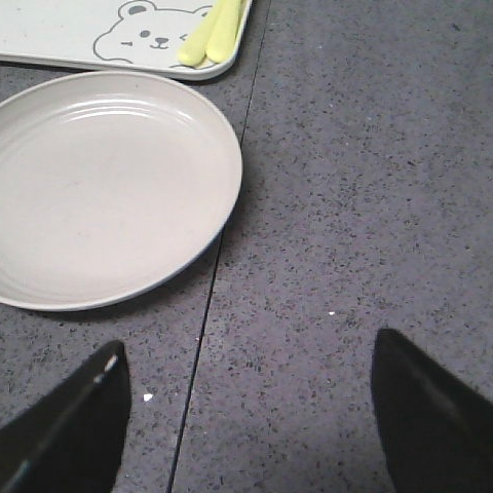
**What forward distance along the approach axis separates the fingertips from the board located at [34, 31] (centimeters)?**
Around 39cm

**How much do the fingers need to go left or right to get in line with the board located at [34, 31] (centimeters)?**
20cm left

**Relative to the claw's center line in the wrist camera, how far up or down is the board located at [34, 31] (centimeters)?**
8cm up

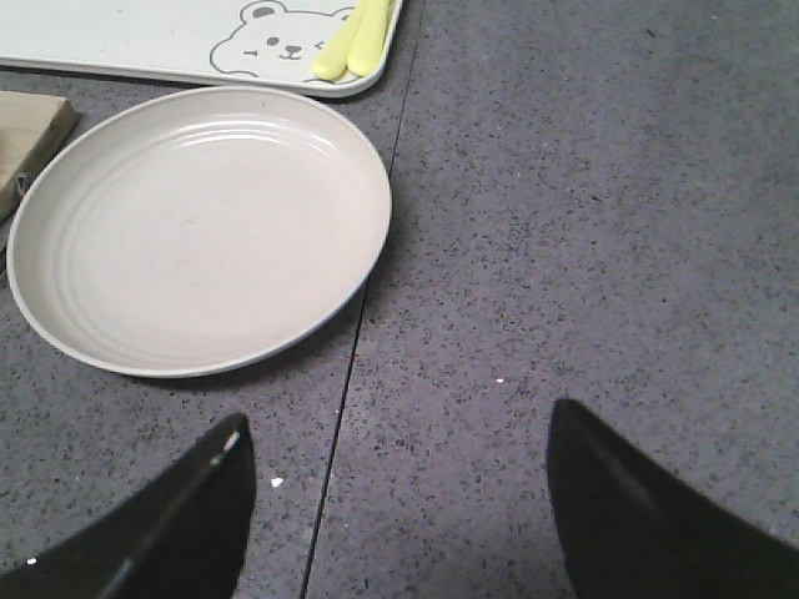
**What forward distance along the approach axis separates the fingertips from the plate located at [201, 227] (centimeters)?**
Around 24cm

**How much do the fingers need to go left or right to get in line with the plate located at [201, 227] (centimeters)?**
12cm left

